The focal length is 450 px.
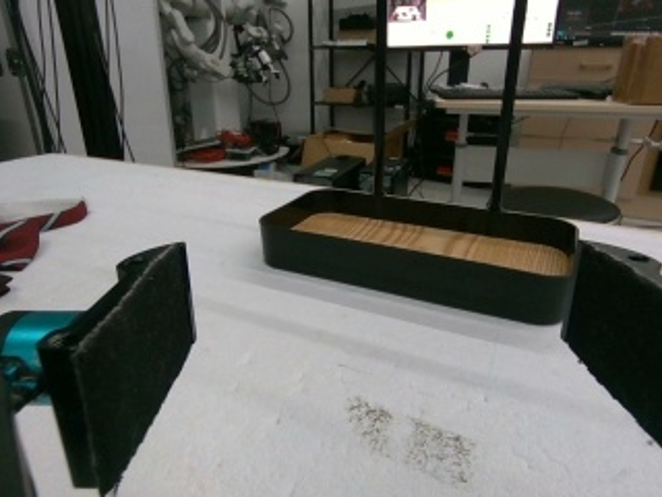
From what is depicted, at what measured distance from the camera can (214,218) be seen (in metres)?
0.398

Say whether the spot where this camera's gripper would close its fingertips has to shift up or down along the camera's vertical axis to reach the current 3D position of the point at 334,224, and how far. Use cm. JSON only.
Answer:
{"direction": "up", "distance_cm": 2.5}

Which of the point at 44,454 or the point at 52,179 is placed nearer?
the point at 44,454

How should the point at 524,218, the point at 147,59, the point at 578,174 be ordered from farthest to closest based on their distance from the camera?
the point at 147,59, the point at 578,174, the point at 524,218

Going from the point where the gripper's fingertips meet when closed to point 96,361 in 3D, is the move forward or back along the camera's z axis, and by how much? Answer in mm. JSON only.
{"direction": "back", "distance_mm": 52}

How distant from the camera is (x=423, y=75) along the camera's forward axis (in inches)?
114.77

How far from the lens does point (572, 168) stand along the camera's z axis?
5.689 feet

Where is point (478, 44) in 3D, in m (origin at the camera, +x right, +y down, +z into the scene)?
(0.519, -0.715, 1.568)

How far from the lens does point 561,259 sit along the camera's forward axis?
293mm

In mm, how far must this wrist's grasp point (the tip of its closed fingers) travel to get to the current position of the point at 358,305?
150

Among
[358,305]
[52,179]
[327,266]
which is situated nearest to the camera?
[358,305]

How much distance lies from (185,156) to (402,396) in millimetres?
2873

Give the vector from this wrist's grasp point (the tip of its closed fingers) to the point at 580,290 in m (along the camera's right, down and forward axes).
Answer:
(0.043, 0.003, -0.019)

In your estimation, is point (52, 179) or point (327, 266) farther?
point (52, 179)

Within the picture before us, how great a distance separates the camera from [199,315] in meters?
0.251

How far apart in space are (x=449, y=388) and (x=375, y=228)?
168 millimetres

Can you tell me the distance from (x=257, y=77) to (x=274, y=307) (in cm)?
289.4

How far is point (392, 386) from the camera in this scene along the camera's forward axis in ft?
0.644

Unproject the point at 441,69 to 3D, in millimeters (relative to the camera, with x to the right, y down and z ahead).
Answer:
(709, -1146, 2869)

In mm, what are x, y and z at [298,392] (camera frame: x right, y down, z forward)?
(-14, 62, 193)

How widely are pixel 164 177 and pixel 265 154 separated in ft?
8.396

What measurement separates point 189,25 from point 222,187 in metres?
2.713

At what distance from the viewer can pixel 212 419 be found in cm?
18.0

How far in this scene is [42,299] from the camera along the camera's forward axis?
0.877 ft

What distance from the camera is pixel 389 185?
5.786ft

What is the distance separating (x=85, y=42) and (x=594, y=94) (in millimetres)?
1528

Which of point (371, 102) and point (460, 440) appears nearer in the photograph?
point (460, 440)
